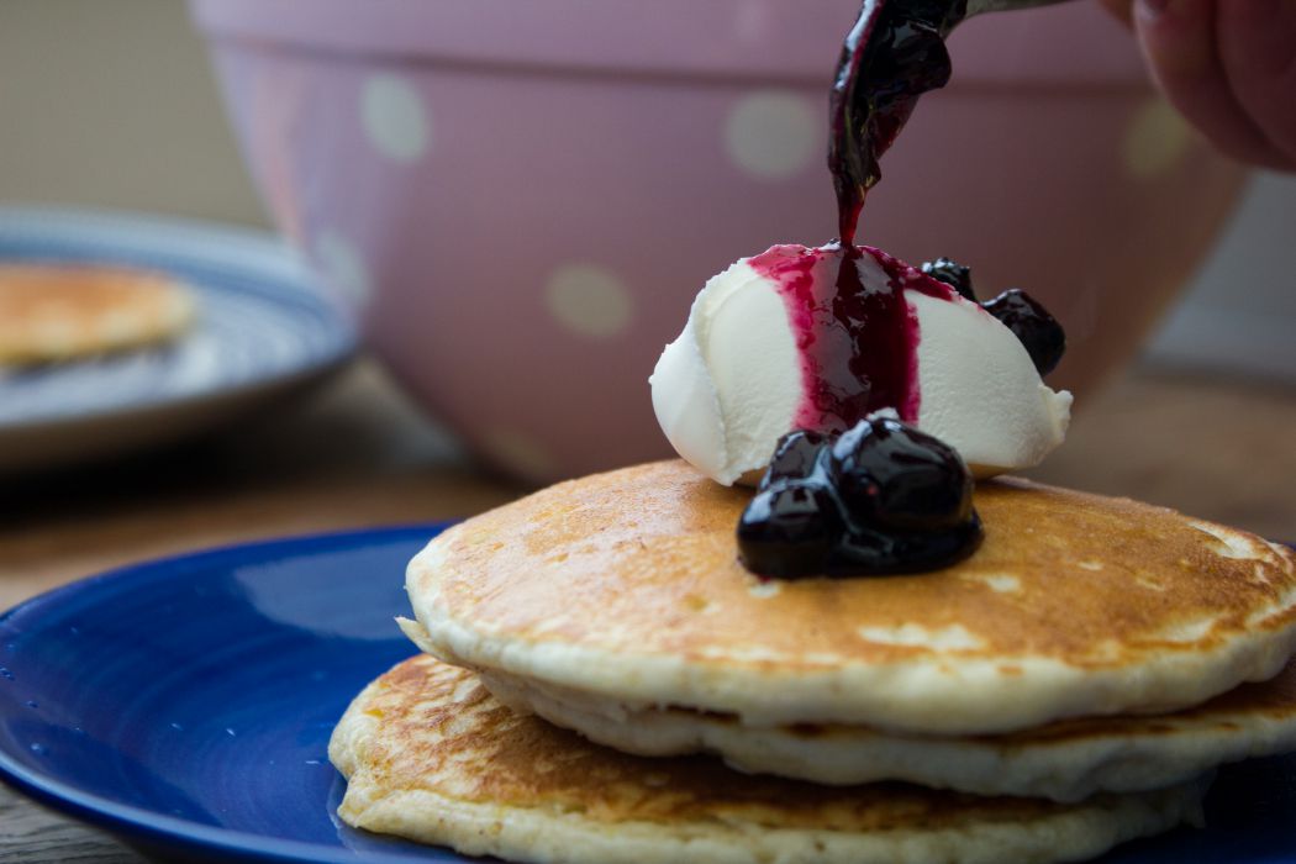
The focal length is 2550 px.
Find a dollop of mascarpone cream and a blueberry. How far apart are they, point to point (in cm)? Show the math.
Dollop of mascarpone cream: at (765, 384), depth ≈ 30.3 cm
Blueberry: at (900, 478), depth ≈ 27.4 cm
Offset in the image plane ≈ 1.7 cm
Depth offset = 30.3 - 27.4 = 2.9 cm
Straight-line distance = √(offset in the image plane² + depth offset²) = √(1.7² + 2.9²) = 3.4 cm
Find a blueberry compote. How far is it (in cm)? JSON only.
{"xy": [859, 505], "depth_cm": 27.6}
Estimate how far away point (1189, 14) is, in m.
0.377
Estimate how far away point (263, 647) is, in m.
0.347
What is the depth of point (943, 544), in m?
0.282
